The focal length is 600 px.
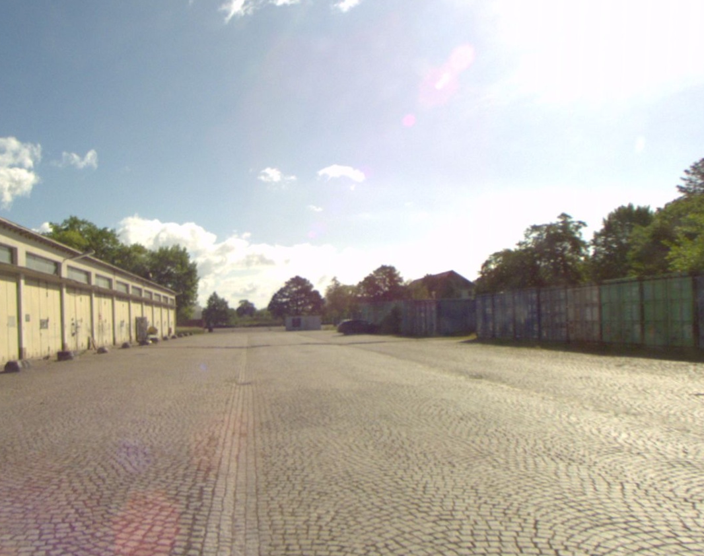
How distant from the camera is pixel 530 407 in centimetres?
1188

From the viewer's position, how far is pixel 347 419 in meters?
10.1

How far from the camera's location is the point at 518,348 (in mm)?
28321

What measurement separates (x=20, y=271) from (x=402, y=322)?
37.8 m

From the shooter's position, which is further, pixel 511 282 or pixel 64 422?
pixel 511 282

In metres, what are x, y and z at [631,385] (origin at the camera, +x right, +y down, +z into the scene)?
(6.05, 2.50, 14.87)

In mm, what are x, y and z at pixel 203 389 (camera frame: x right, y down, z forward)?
(-3860, 2850, 14699)

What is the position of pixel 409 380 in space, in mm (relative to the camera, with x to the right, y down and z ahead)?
(1367, 2798, 16541)

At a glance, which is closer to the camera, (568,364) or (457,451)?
(457,451)

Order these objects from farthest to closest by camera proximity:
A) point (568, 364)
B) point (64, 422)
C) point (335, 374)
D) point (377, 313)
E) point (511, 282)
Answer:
point (511, 282), point (377, 313), point (568, 364), point (335, 374), point (64, 422)

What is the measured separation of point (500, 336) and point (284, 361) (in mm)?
14917

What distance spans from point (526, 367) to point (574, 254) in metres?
68.4

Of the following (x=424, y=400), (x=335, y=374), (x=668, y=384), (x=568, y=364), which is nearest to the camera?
(x=424, y=400)

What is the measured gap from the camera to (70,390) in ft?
45.1

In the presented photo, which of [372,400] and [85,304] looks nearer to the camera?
[372,400]

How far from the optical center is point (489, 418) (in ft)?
33.9

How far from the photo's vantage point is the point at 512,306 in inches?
1320

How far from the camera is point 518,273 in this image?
84.0 meters

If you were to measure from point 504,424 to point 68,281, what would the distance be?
26.3 metres

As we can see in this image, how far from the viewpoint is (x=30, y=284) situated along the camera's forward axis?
24738mm

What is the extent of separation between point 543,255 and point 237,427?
75.5 meters

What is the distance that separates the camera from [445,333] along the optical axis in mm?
45172

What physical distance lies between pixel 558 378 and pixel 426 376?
11.1ft
